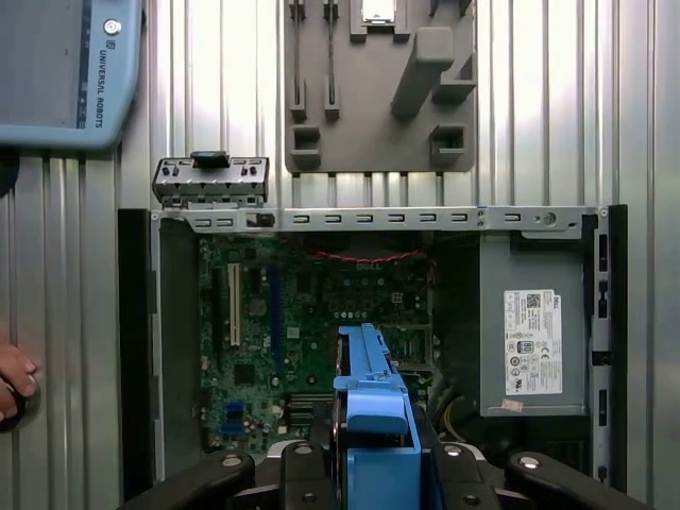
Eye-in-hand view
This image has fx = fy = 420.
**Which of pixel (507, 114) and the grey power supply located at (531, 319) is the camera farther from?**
pixel (507, 114)

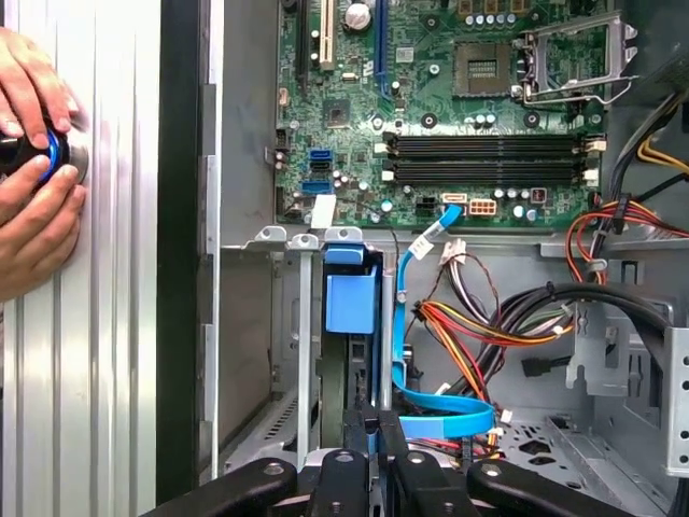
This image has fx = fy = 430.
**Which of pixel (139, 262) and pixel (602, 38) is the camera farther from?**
pixel (139, 262)

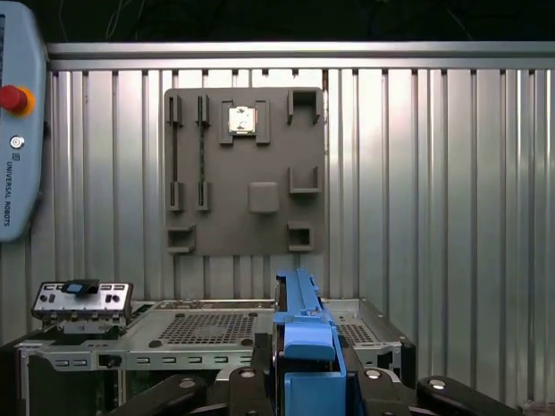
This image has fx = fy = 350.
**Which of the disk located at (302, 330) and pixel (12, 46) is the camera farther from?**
pixel (12, 46)

